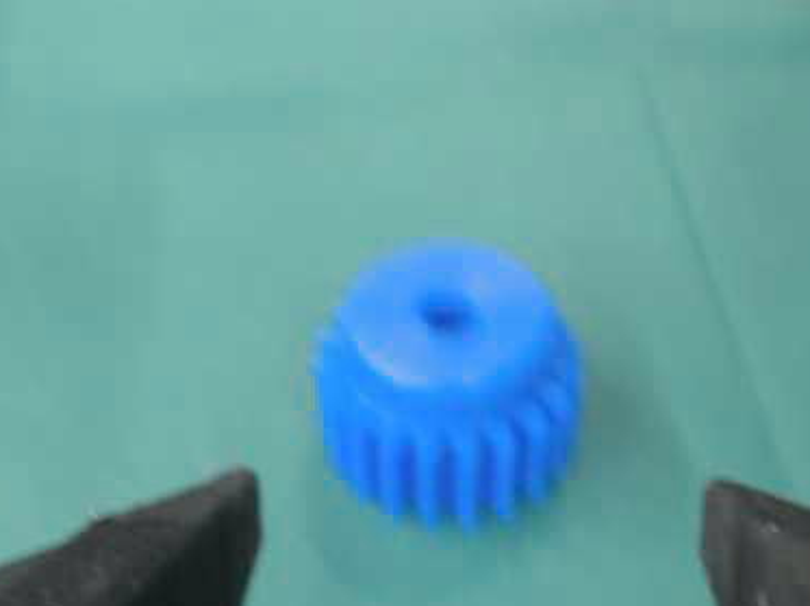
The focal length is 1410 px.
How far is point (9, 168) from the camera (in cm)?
43.1
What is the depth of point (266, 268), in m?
0.405
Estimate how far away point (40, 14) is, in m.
0.485
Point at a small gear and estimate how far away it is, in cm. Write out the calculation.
Pixel: (446, 357)
Endpoints: (432, 244), (465, 524)
Size in the image = √((465 - 432)² + (524 - 244)²) = 282 px
True size ≈ 7.0 cm
Depth = focal length · true size / size in the image = 1410 · 7.0 / 282 = 35.0 cm
